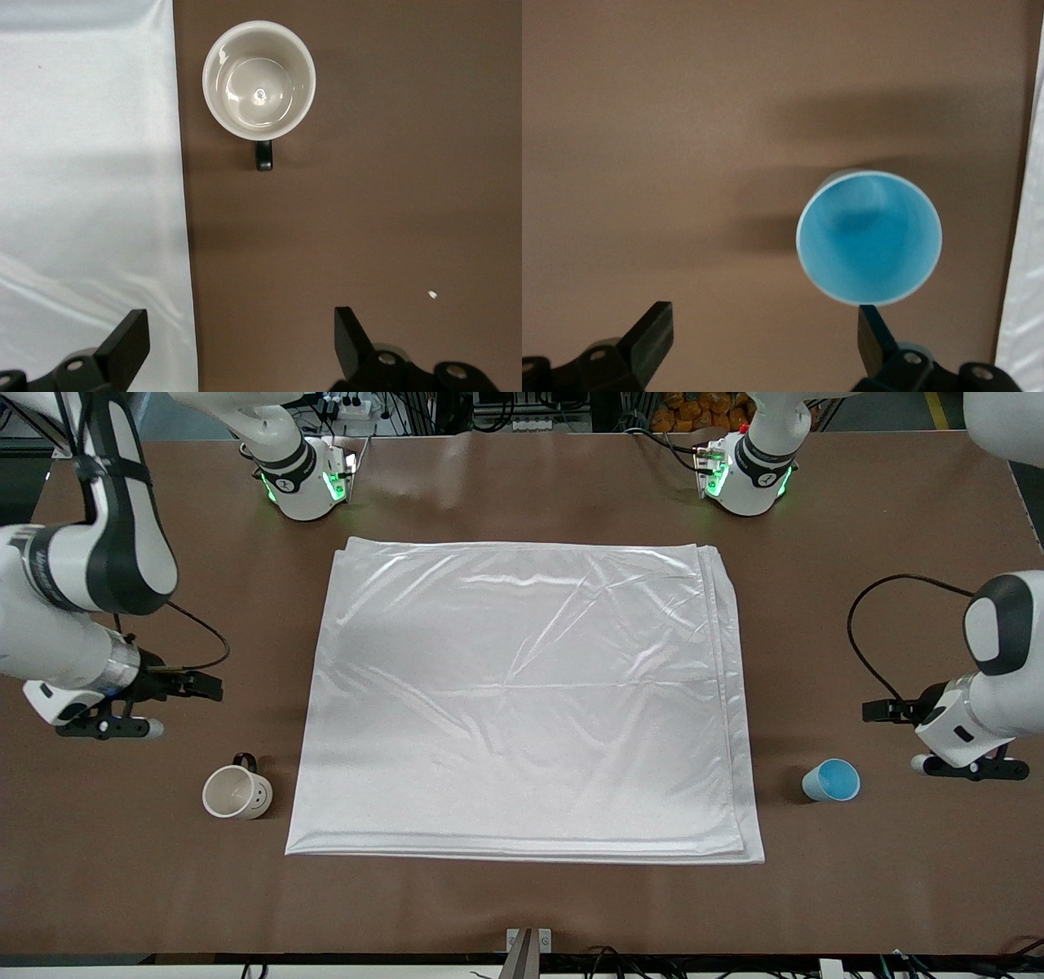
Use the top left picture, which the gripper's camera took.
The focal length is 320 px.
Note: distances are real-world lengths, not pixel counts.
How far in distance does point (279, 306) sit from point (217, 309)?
0.244 ft

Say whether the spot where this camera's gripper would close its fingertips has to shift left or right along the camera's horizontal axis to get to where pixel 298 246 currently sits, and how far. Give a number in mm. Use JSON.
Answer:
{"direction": "right", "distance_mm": 52}

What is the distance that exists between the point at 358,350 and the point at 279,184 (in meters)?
0.255

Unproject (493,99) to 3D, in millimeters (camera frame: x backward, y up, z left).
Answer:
(-342, 107, -252)

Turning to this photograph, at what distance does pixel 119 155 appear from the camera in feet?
1.105

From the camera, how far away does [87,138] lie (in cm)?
33.2

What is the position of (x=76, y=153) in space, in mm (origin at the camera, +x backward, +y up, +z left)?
(-334, 46, 199)

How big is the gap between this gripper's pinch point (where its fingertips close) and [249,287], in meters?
0.216

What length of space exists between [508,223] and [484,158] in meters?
0.085

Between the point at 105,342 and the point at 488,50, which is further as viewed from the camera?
the point at 488,50

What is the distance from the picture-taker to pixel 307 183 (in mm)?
356

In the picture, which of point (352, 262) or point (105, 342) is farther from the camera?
point (352, 262)

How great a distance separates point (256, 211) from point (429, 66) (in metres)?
0.245

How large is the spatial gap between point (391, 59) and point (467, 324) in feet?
1.087

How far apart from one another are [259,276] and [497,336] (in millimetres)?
310

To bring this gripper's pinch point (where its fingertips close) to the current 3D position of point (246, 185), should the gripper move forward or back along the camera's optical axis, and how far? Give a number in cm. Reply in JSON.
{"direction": "forward", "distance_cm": 19.1}

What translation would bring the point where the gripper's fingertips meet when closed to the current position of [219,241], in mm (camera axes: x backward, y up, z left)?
(-201, 8, 40)

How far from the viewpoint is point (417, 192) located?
360mm

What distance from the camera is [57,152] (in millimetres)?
333

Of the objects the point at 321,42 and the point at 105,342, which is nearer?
the point at 105,342

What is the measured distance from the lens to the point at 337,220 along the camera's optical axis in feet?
1.194

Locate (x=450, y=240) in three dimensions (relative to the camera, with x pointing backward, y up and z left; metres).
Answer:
(-0.371, -0.051, -0.222)

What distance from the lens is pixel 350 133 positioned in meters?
0.348

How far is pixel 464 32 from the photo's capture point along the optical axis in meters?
0.331

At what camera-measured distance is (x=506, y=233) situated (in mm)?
371
